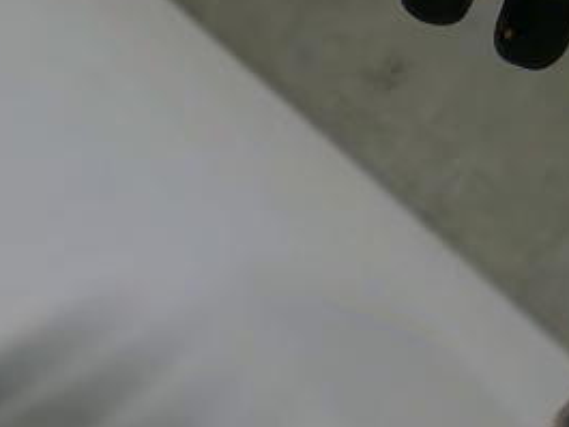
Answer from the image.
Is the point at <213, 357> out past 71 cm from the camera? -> No
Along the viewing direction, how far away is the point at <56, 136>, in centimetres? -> 40.3 cm
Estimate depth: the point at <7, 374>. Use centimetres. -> 26.3 cm
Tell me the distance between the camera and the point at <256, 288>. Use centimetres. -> 41.7 cm
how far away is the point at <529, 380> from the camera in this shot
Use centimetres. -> 57.5 cm
